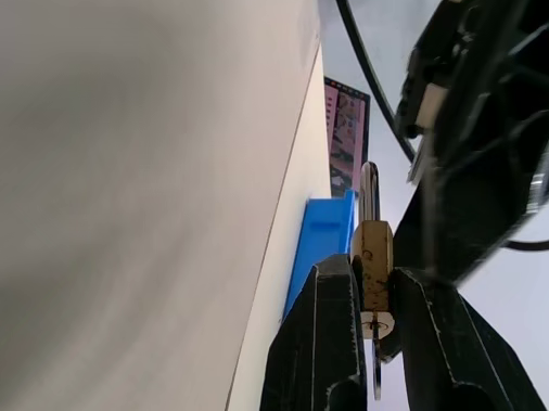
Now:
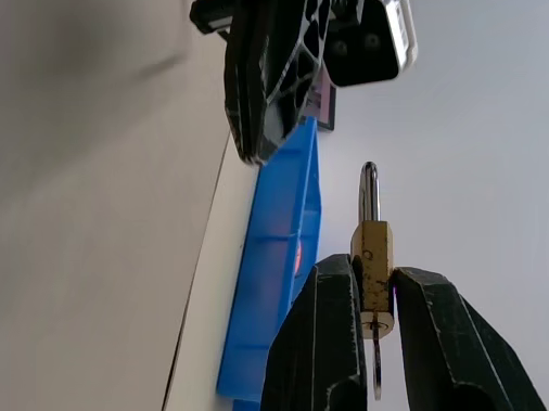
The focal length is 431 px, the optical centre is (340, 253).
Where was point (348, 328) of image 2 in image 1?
on the gripper
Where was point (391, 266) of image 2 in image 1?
on the gripper
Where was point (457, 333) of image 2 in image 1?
on the gripper
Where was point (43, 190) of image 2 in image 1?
[118, 293]
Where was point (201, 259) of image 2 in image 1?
[244, 336]
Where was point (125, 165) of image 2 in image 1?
[187, 255]
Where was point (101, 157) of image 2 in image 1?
[168, 252]
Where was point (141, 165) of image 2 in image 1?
[200, 252]
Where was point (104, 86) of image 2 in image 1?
[176, 183]
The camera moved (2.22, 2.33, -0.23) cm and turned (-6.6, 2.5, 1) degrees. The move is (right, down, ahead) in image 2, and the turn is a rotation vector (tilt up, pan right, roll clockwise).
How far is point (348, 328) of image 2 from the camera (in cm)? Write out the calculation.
Same point in image 1: it moves with the camera, so can't triangulate
Depth ≈ 6.9 cm
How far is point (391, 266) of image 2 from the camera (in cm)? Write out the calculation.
Same point in image 1: it moves with the camera, so can't triangulate
Depth ≈ 10.4 cm
